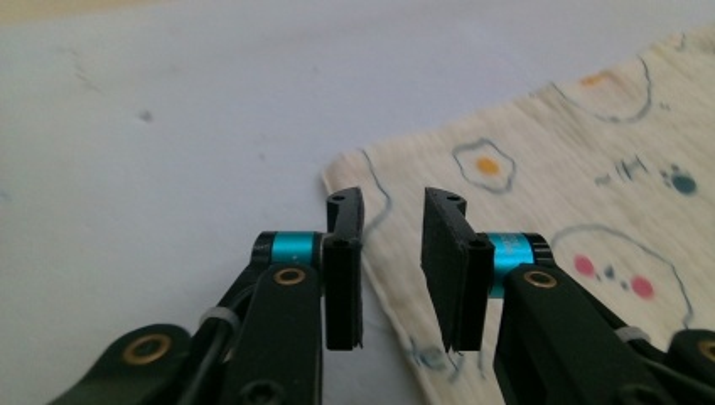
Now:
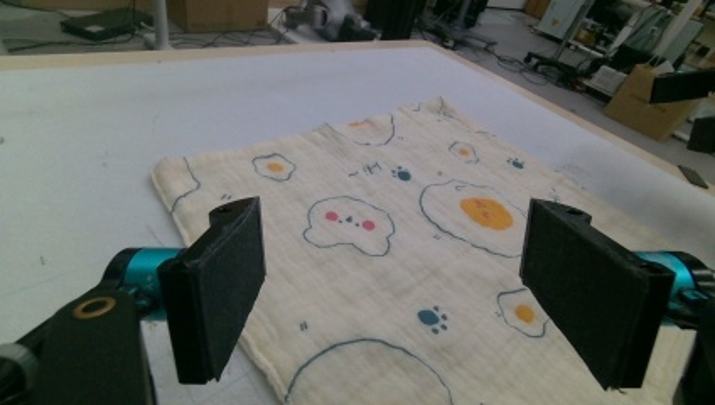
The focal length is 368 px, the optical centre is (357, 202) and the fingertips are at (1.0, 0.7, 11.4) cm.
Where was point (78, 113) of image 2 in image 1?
[224, 72]
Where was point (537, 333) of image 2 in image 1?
out of view
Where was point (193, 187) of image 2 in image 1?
[382, 207]
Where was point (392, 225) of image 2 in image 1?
[682, 291]
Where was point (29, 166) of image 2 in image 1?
[177, 157]
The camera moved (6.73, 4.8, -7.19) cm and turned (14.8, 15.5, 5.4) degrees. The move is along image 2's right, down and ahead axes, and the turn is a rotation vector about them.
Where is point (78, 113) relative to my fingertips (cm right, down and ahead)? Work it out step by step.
Match in image 1: (224, 72)
Lens distortion: small
With the camera's turn undone = (224, 72) rotated by (-14.8, -15.5, -5.4) degrees = (98, 180)
Disparity in y = 180 - 113 = 67 px
Pixels from centre = 180 - 202 = -22 px
Depth = (focal length × move down - pixels from centre × move ahead) / disparity = (368 × 4.8 - (-22) × (-7.19)) / 67 = (1766.4 - 158.18) / 67 = 1608.22 / 67 = 24.0 cm
Right of the camera ≈ -18.5 cm
Down from the camera ≈ -5.9 cm
Offset = (right, down, depth) - fingertips = (-18.5, -5.9, 24.0) - (1.0, 0.7, 11.4) = (-19.5, -6.6, 12.6) cm
Between the fingers? no
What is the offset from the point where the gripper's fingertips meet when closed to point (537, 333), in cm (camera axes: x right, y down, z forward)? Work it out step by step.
Match in image 1: out of view, so can't triangulate
Depth ≈ 18.9 cm
Right of the camera = (x - centre x) × depth / focal length = (537 - 357) × 18.9 / 368 = 9.2 cm
Down from the camera = (y - centre y) × depth / focal length = (333 - 202) × 18.9 / 368 = 6.7 cm
Offset = (right, down, depth) - fingertips = (9.2, 6.7, 18.9) - (1.0, 0.7, 11.4) = (8.2, 6.0, 7.5) cm
Between the fingers? no
